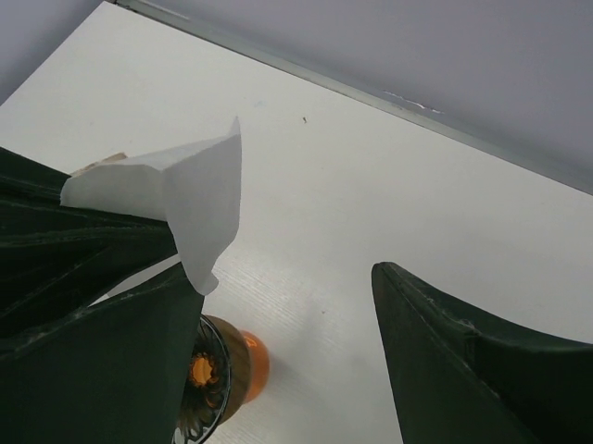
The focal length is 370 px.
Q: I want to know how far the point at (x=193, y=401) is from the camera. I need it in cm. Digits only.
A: 31.2
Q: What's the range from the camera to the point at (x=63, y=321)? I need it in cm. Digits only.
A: 7.8
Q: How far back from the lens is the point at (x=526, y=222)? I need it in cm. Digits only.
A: 48.5
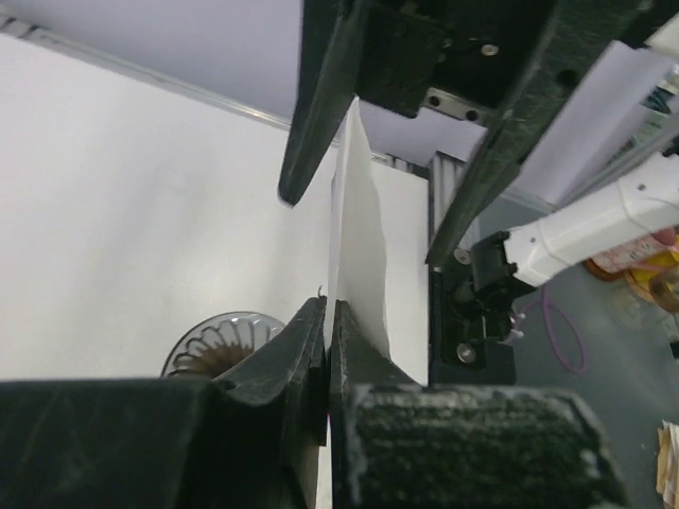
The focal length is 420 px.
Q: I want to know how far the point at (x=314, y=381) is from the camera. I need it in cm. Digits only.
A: 7.7
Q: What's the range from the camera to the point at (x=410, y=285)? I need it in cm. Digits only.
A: 62.9
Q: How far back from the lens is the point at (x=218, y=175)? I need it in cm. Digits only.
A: 59.9
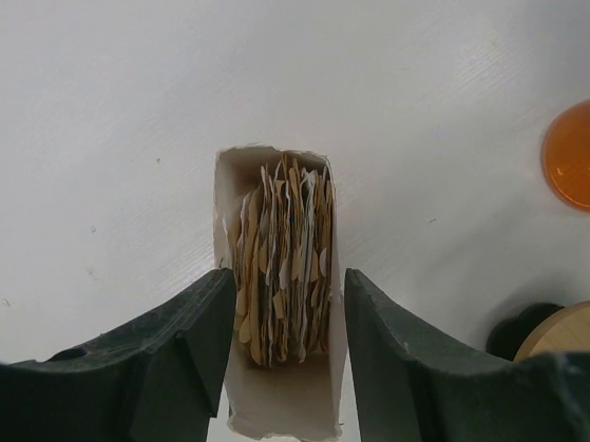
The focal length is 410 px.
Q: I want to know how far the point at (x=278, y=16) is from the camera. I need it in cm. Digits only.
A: 33.0
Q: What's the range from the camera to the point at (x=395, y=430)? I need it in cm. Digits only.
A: 6.1
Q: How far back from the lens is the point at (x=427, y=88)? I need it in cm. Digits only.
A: 32.5
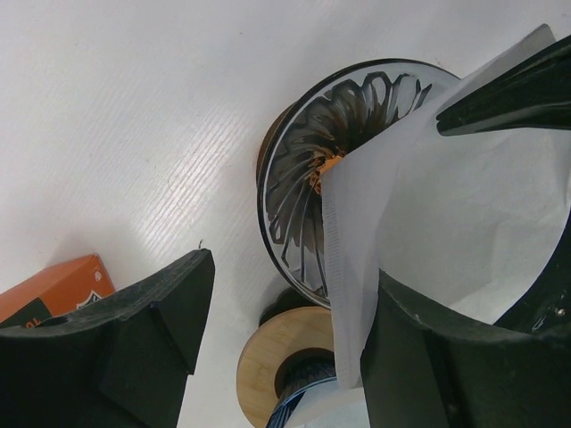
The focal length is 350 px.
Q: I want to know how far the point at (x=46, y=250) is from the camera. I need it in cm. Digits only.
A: 32.6
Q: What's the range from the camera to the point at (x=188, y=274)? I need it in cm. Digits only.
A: 11.4
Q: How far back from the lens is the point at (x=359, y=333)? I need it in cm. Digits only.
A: 11.5
